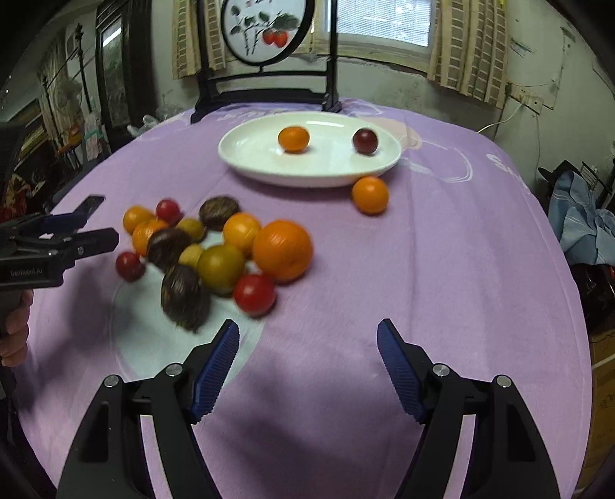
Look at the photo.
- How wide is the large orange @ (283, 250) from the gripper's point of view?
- 1.7 inches
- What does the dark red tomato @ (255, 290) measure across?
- 1.1 inches
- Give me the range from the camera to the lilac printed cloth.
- 7.6 inches
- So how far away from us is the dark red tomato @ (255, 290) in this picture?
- 6.0 inches
